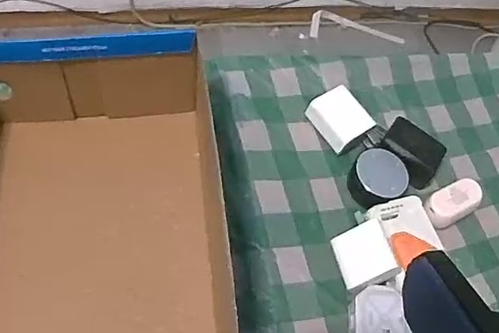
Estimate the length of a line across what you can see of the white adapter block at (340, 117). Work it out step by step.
True span ≈ 5.9 cm
Edges: (321, 94), (356, 138)
Apparent span = √((356 - 321)² + (138 - 94)²) = 56 px
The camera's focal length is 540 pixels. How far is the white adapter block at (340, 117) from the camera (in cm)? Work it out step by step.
Depth = focal length × true span / apparent span = 540 × 5.9 / 56 = 56.9 cm
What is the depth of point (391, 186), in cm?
48.3
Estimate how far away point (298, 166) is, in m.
0.518
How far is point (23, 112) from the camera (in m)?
0.535
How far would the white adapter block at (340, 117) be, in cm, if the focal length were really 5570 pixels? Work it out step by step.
Depth = focal length × true span / apparent span = 5570 × 5.9 / 56 = 586.8 cm
